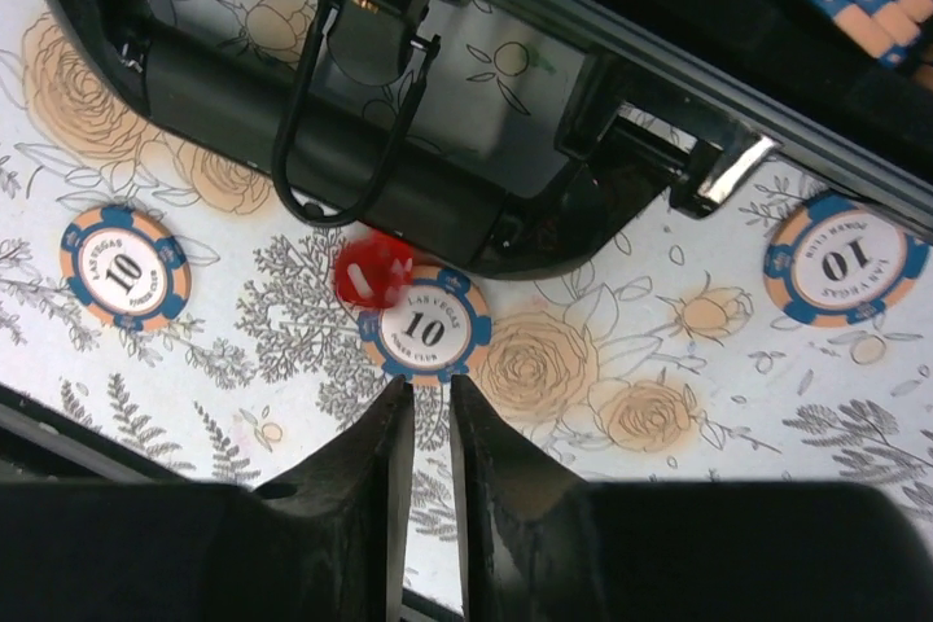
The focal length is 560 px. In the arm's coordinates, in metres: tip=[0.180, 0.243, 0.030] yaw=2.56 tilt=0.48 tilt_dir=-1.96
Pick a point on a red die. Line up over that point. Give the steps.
Red die: at (373, 266)
Spot straight below the gripper: (440, 345)
Gap right in the image ≈ -0.018 m
Gap up in the image ≈ 0.026 m
Image right, in the arm's axes = (cos(yaw), sin(yaw)) = (cos(2.56), sin(2.56)) = (-0.836, 0.549)
Image up, in the arm's axes = (-sin(yaw), cos(yaw)) = (-0.549, -0.836)
Move = gap right × image right + gap up × image up = -0.018 × (-0.836, 0.549) + 0.026 × (-0.549, -0.836) = (0.001, -0.032) m
Goal = tip + move = (0.180, 0.243) + (0.001, -0.032) = (0.181, 0.211) m
Distance to move = √(0.001² + (-0.032)²) = 0.032 m
Already lined up (within 0.02 m)? 0.032 ≥ 0.02, so no
